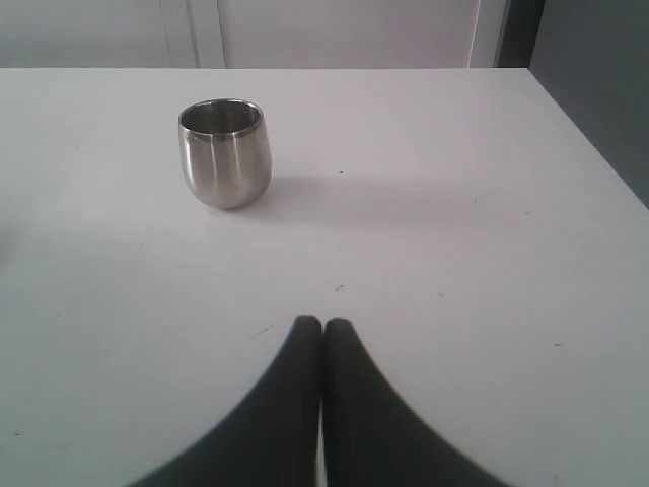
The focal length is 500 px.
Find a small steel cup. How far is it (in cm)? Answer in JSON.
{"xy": [224, 137], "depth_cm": 38.7}
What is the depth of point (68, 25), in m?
1.095
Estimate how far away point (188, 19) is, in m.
1.054
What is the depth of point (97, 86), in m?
0.668
